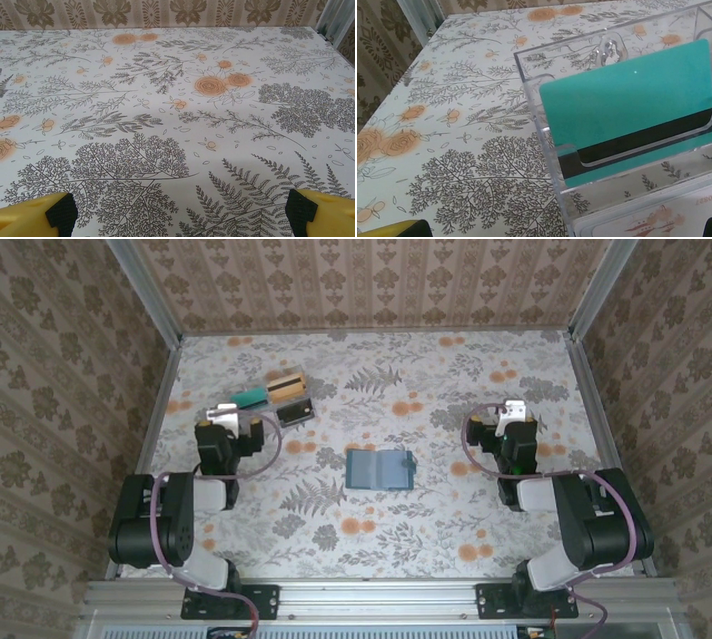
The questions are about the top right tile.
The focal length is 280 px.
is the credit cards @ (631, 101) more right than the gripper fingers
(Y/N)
Y.

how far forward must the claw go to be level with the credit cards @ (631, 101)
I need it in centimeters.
The approach-axis offset between the TCP and the credit cards @ (631, 101) is 5.2 centimeters.

